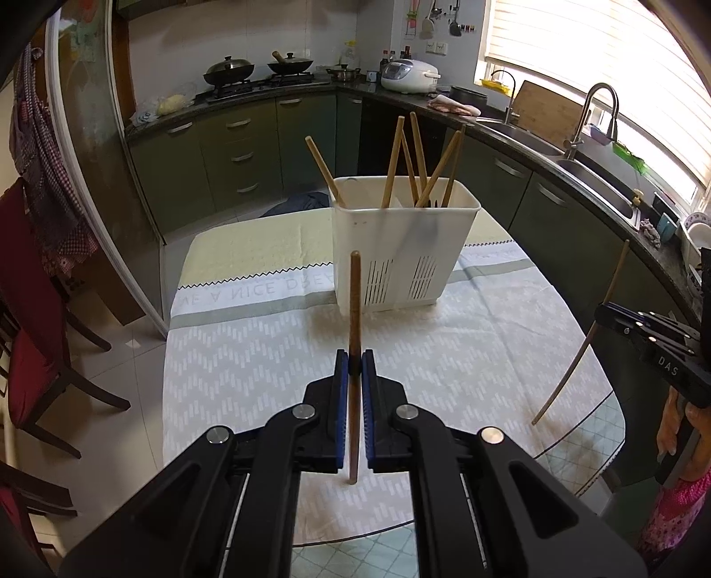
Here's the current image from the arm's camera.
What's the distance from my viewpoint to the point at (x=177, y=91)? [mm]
1155
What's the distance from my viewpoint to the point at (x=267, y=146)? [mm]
1436
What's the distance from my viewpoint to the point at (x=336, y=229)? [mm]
247
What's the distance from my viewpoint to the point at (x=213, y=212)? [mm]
1555
